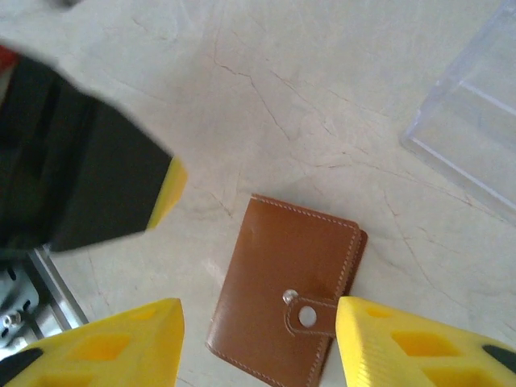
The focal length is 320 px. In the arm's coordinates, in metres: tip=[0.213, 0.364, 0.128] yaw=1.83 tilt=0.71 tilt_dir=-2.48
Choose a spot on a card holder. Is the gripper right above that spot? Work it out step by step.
Card holder: pixel (282, 282)
Where the gripper would land: (311, 283)
Offset right in the picture ≈ -0.016 m
Offset up in the picture ≈ 0.000 m
Picture right, in the arm's axes = (cos(yaw), sin(yaw)) = (cos(1.83), sin(1.83)) = (-0.256, 0.967)
Picture up, in the arm's axes = (-sin(yaw), cos(yaw)) = (-0.967, -0.256)
Move = offset right * picture right + offset up * picture up = -0.016 * (-0.256, 0.967) + 0.000 * (-0.967, -0.256) = (0.004, -0.015) m
New position = tip + move = (0.213, 0.364) + (0.004, -0.015) = (0.217, 0.349) m
Length of the move = sqrt(0.004^2 + (-0.015)^2) = 0.016 m
Lined up (within 0.02 m)? 0.016 < 0.02, so yes
